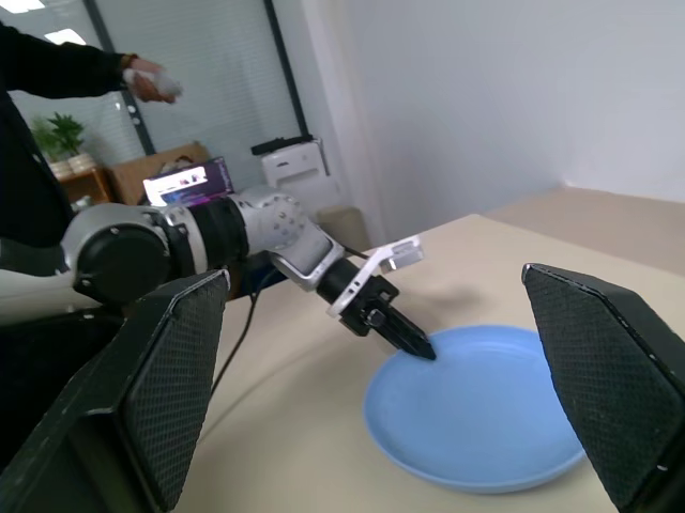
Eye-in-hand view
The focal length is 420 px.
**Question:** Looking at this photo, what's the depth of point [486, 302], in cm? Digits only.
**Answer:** 49.9

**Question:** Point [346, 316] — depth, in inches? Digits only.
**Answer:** 16.3

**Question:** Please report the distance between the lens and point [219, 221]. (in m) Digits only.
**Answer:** 0.363

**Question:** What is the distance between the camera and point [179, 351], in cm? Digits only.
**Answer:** 7.3

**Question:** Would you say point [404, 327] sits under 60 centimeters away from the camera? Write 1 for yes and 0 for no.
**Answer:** 1

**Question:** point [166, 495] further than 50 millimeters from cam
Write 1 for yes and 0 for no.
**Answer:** 1

